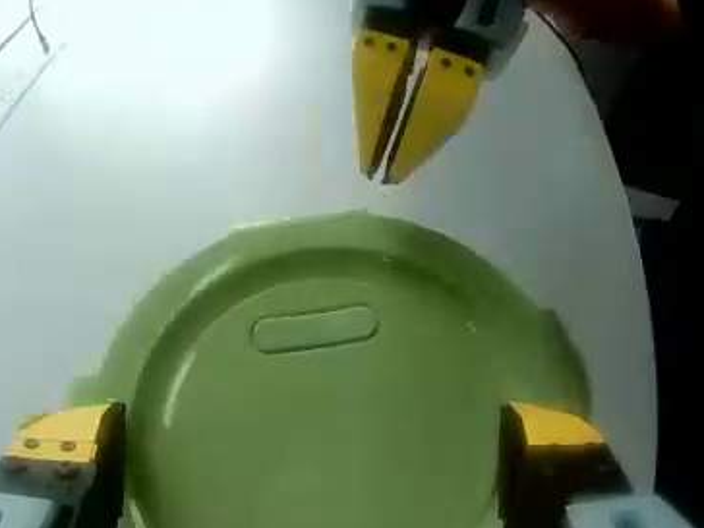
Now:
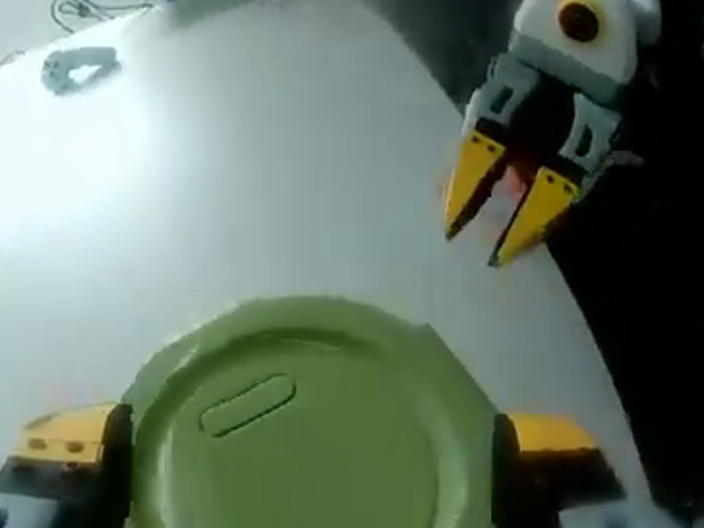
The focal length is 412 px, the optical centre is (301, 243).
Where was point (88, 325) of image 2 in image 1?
[148, 192]
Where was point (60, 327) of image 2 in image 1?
[118, 186]
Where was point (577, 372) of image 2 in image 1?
[631, 415]
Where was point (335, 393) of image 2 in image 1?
[420, 346]
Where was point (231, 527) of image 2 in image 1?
[246, 465]
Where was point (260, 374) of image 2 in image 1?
[341, 296]
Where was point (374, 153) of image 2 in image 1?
[502, 114]
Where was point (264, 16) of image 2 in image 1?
out of view
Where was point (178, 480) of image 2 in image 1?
[203, 391]
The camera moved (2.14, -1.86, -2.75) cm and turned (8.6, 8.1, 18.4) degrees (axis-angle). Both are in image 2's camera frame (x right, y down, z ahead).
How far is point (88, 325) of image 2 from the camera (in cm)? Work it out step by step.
Same point in image 1: (148, 192)
Lens distortion: too large to triangulate
Depth by eye ≈ 27.8 cm
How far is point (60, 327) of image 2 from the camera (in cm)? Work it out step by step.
Same point in image 1: (118, 186)
Lens distortion: too large to triangulate
Depth by eye ≈ 27.9 cm
